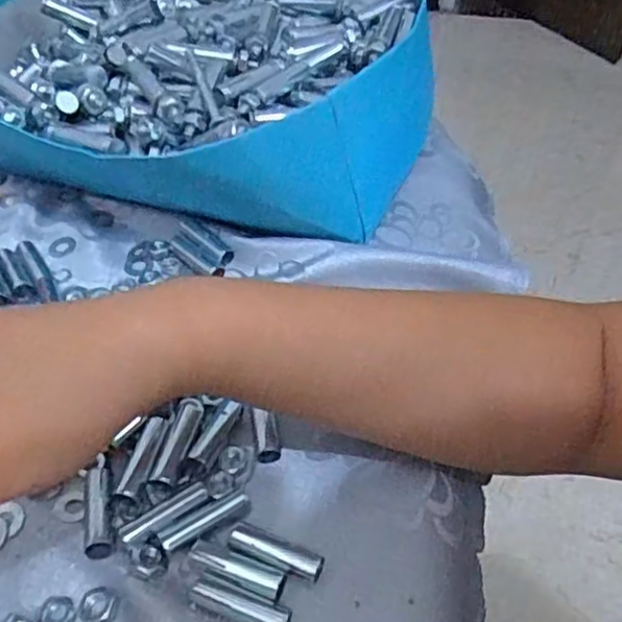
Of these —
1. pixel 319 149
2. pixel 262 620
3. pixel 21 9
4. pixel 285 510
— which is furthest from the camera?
pixel 21 9

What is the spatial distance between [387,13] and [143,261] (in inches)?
8.83

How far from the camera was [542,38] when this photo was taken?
7.440 feet

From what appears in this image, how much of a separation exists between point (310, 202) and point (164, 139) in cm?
8.5

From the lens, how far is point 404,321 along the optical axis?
10.54 inches

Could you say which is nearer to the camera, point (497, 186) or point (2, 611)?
point (2, 611)

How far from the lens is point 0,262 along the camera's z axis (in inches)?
15.15

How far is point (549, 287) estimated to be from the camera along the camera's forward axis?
153.7cm

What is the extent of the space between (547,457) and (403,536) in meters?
0.074

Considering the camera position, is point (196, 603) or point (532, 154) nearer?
point (196, 603)

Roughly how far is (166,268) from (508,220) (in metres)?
1.348

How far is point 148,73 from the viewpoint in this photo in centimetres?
37.3

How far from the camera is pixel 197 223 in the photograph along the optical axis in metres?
0.403

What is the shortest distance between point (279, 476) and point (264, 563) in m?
0.043

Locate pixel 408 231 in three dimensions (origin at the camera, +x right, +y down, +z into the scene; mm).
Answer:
(61, -50, 413)

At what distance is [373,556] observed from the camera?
0.273 metres

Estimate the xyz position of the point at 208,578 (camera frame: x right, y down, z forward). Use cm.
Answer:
(-4.0, 10.4, 25.9)

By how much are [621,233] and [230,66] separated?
1453mm

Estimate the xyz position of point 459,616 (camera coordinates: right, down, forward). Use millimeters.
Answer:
(60, 124, 266)

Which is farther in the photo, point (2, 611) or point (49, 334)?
point (2, 611)

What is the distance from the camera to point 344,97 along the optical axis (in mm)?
347

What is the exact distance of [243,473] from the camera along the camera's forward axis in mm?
297

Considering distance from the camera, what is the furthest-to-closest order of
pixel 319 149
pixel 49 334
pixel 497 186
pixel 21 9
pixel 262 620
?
pixel 497 186 → pixel 21 9 → pixel 319 149 → pixel 262 620 → pixel 49 334
